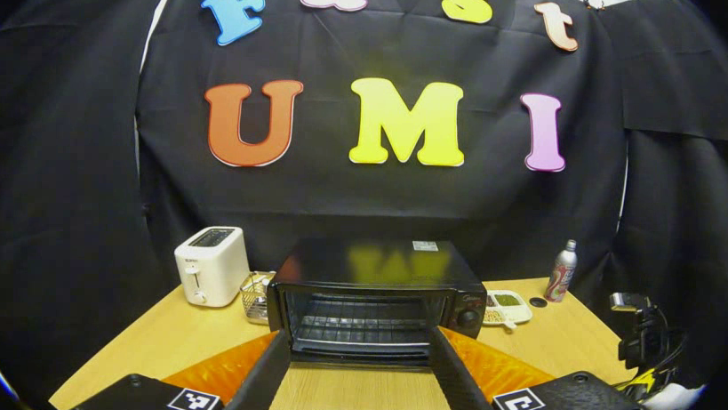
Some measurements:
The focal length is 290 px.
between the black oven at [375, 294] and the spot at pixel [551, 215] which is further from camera The spot at pixel [551, 215] is the farther one.
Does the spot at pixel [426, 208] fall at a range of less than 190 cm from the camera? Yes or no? Yes
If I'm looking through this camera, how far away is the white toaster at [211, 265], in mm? Approximately 514 mm.
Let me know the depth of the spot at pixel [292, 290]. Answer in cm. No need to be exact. 37 cm or so.
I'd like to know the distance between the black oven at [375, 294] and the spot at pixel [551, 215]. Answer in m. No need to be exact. Roughly 0.75 m in a straight line.
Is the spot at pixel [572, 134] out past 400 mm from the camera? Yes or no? Yes
